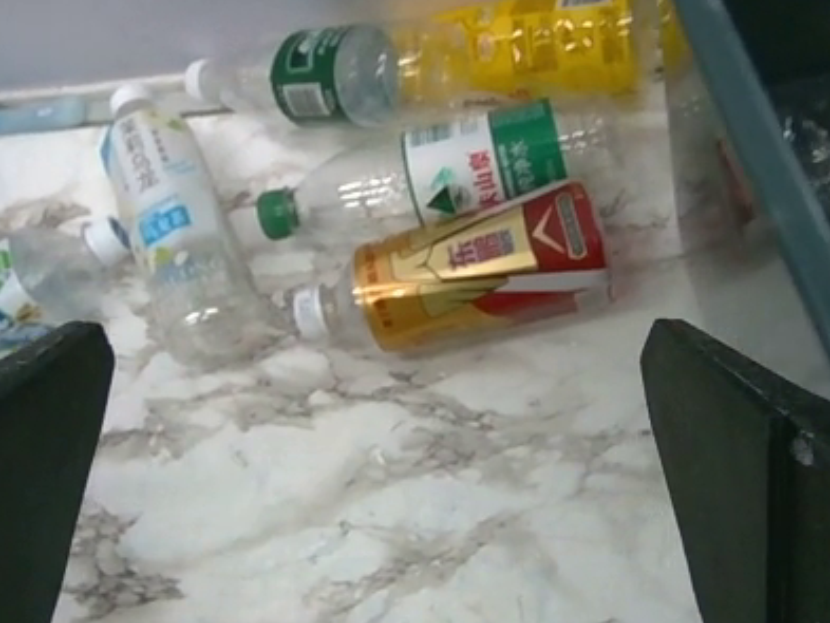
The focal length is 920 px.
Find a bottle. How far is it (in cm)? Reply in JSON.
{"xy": [216, 322], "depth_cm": 54.6}
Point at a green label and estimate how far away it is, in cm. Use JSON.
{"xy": [303, 70], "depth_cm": 57.0}
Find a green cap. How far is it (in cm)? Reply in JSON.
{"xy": [277, 216], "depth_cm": 57.7}
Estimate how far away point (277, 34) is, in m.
0.64
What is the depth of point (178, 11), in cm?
62.5
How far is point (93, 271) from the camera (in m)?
0.64
